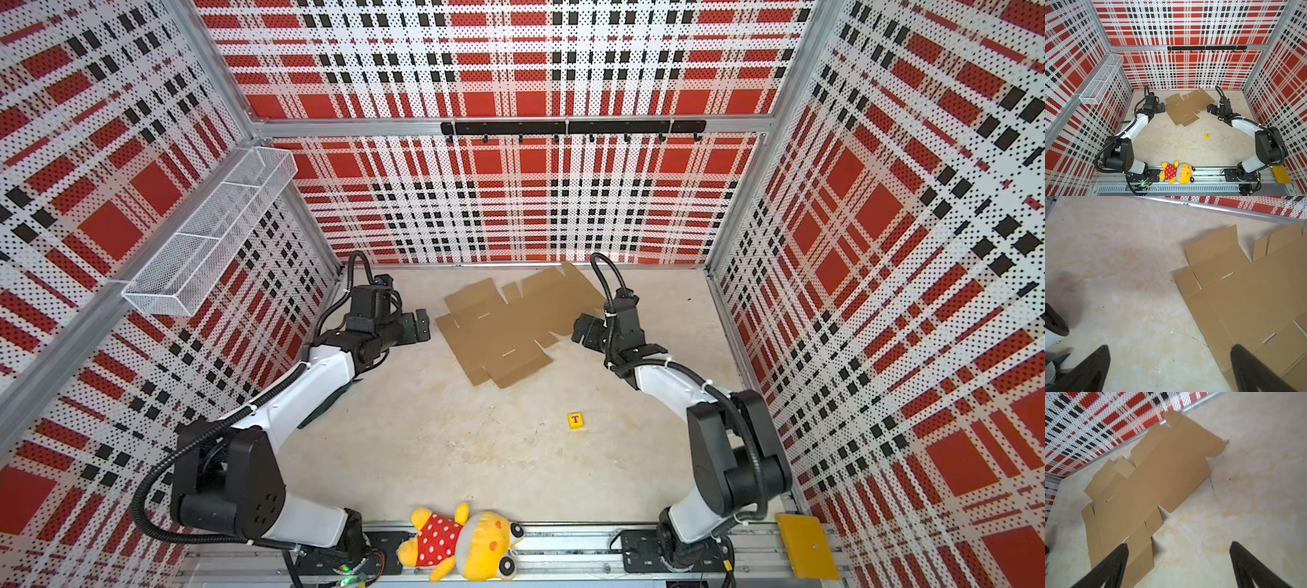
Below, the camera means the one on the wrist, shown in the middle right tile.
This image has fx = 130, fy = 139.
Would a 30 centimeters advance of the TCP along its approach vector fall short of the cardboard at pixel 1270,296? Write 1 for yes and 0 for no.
0
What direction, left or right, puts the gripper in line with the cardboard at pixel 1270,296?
right
